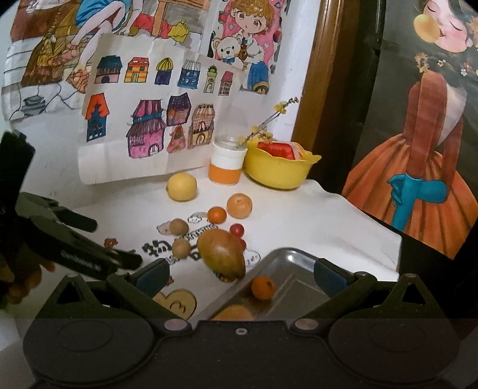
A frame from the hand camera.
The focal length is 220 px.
Wider than 15 centimeters? I mean the orange-and-white cup near column 228, row 156.
A) No
B) Yes
A
What's the depth of the metal tray near column 289, row 266 in this frame?
A) 32.3 centimeters
B) 121.2 centimeters
C) 234.6 centimeters
D) 62.6 centimeters
A
How much does the orange-and-white cup near column 228, row 156 measure along its longest side?
A) 21.1 centimeters
B) 6.7 centimeters
C) 3.8 centimeters
D) 11.9 centimeters
D
Tell me how far it is between the metal tray near column 289, row 266 and the yellow bowl near column 272, row 172.
A) 41.7 centimeters
B) 17.4 centimeters
C) 11.2 centimeters
D) 26.9 centimeters
D
Camera-to-orange-and-white cup near column 228, row 156 range?
A) 27.4 centimeters
B) 49.6 centimeters
B
